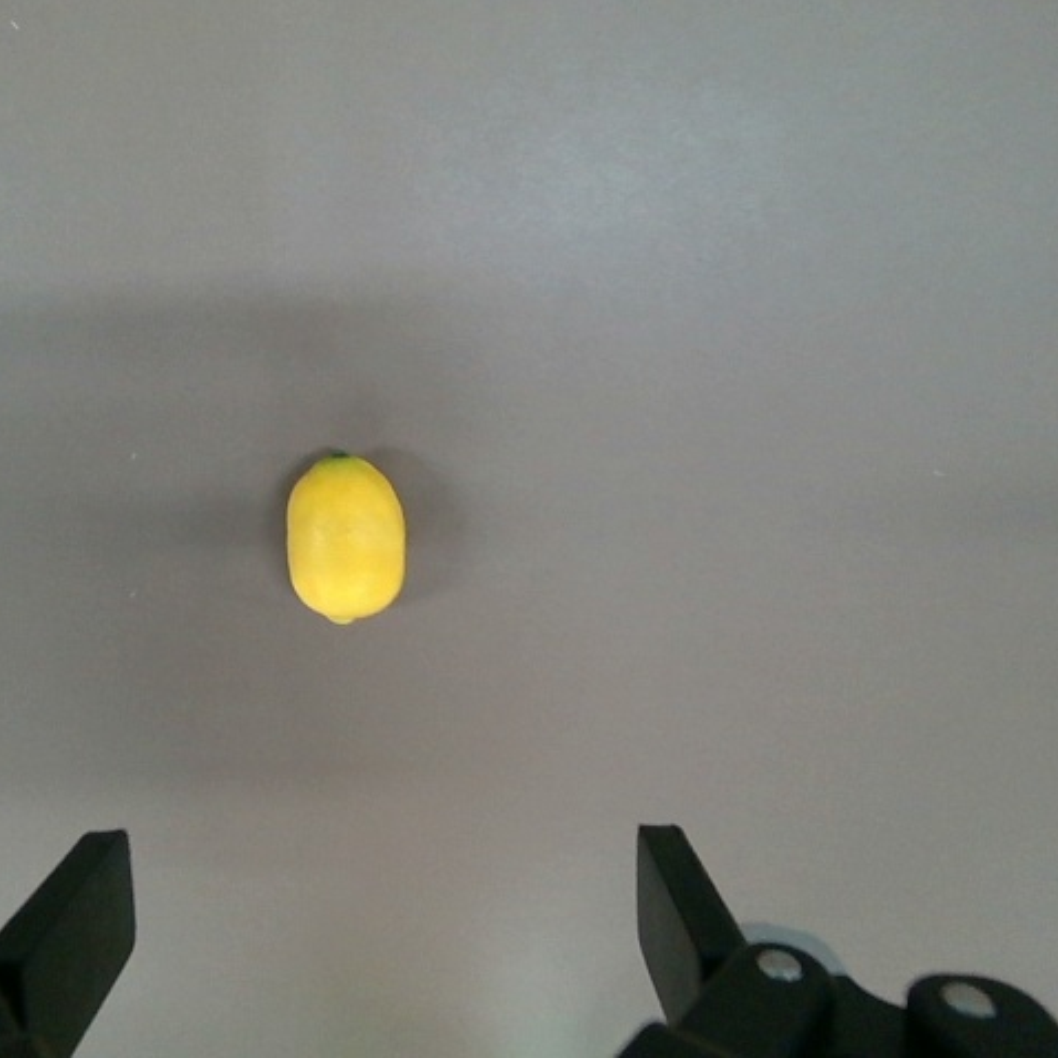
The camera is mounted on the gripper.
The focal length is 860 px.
### Give me the width of the lemon at <344, 510>, please. In centimetres, please.
~5.9 centimetres

### How far does the lemon at <344, 510> extend at its longest? In centimetres, please.
~8.9 centimetres

### What distance separates the lemon at <344, 510> from the camera? In centimetres, please.
~43.1 centimetres

